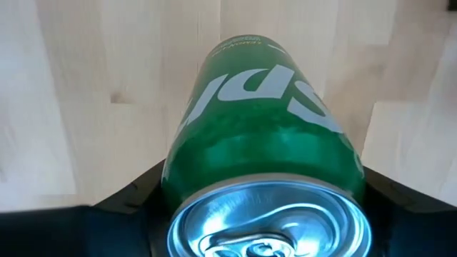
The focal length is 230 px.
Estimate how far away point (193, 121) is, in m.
0.072
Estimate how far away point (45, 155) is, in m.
0.221
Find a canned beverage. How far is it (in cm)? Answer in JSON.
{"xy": [264, 179], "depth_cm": 5.6}
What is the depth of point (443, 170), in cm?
23.5
